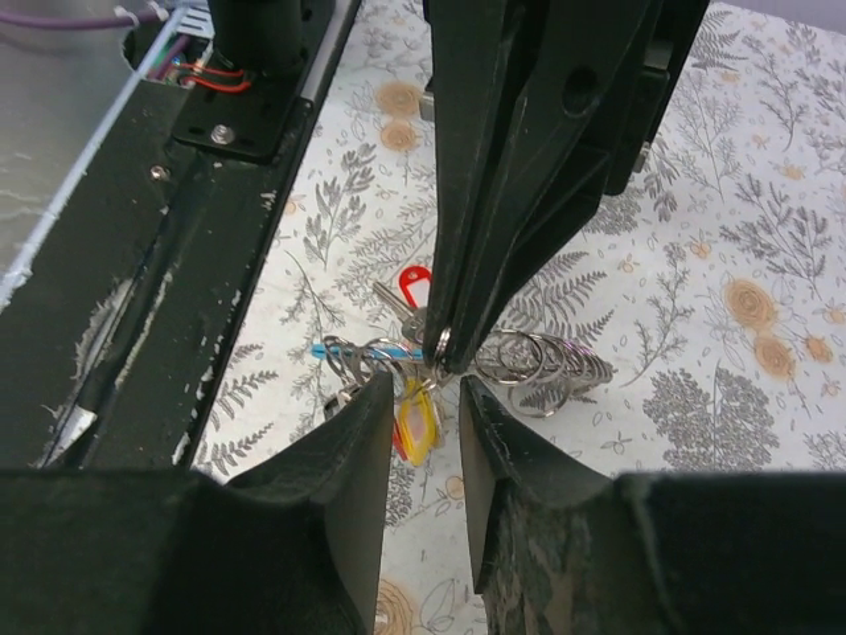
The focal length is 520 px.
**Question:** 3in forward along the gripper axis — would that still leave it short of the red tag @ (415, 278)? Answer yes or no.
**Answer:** Yes.

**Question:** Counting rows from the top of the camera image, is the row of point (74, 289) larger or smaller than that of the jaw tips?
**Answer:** Smaller.

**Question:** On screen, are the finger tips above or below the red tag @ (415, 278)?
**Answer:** Below.

